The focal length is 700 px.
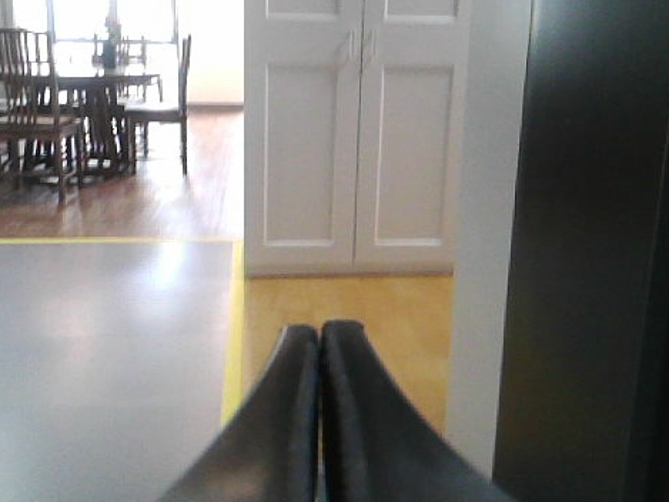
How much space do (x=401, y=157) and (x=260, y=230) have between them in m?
0.57

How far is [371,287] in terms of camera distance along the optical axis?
255.1 centimetres

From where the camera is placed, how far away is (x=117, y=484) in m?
1.64

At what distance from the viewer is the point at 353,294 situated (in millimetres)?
2537

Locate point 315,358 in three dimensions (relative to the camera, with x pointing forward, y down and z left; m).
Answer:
(0.103, 0.016, 0.003)

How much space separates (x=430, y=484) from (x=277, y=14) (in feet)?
7.52

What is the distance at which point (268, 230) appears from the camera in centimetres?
253.2

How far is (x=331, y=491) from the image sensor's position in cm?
8.6

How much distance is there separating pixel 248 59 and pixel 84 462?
131.0cm

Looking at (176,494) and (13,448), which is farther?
(13,448)

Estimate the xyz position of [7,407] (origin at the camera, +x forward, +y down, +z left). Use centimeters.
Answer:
(193.2, 42.2, 88.8)

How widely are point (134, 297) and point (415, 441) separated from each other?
266.7 centimetres

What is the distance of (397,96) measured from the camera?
2.35m

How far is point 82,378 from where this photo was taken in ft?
6.76

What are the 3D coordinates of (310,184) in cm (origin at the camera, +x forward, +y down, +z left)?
(245.7, -23.3, 8.7)

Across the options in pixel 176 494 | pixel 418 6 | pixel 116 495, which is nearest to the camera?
pixel 176 494

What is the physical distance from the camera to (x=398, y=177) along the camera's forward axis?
249.0 cm

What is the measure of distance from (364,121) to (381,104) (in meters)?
0.08

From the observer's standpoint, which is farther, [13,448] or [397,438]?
[13,448]

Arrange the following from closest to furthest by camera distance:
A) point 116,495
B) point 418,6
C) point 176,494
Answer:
point 176,494 < point 116,495 < point 418,6

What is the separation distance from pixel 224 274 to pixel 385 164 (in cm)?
78.1

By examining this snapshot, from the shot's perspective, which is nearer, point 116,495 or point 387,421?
point 387,421

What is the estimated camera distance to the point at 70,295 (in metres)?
2.63
